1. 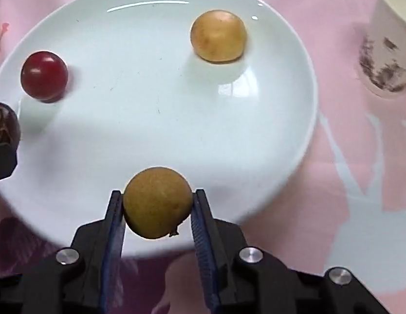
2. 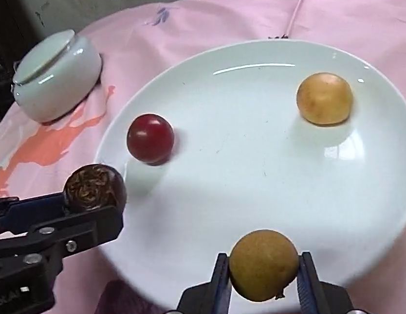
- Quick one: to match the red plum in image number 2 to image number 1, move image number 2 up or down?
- Up
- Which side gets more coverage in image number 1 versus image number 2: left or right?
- Right
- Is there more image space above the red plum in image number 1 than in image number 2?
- No
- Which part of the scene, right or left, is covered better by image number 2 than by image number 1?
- Left
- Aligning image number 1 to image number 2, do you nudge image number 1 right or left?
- Right
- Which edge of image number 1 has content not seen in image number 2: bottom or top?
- Bottom
